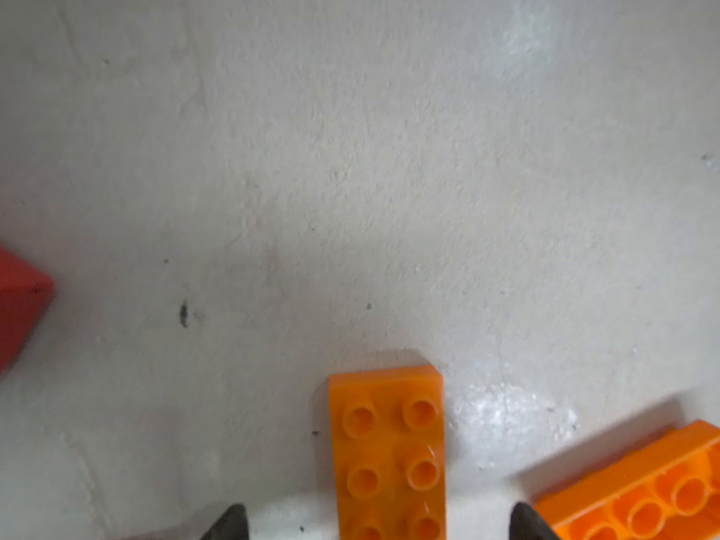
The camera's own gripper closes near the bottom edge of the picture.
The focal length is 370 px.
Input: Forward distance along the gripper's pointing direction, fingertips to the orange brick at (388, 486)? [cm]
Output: 1.0 cm.
